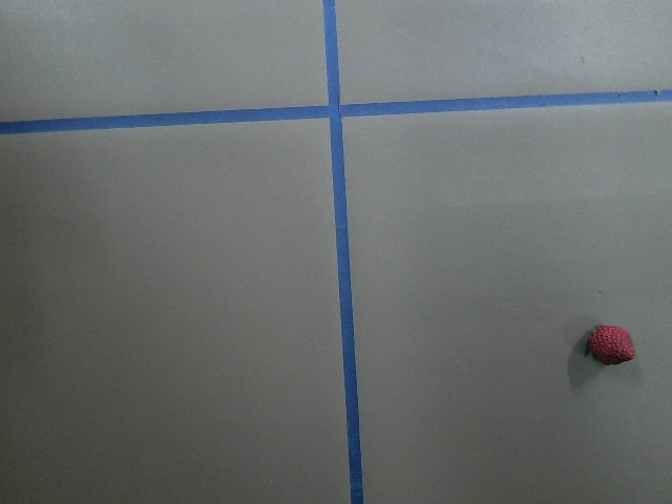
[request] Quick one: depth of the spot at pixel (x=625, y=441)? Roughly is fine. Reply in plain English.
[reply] Approximately 39 centimetres.
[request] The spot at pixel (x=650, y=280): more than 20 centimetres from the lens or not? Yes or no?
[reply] yes
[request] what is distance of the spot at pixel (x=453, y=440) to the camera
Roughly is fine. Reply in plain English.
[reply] Around 39 centimetres.
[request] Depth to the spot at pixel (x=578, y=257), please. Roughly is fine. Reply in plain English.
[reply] Roughly 39 centimetres.
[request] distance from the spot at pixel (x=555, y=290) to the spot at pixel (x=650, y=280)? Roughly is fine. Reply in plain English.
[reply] ~8 centimetres
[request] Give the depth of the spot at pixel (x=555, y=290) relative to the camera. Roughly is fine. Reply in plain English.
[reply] Approximately 39 centimetres.
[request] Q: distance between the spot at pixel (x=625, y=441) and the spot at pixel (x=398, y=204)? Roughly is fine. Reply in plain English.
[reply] That's roughly 26 centimetres.
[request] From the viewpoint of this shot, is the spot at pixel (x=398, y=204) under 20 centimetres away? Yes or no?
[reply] no
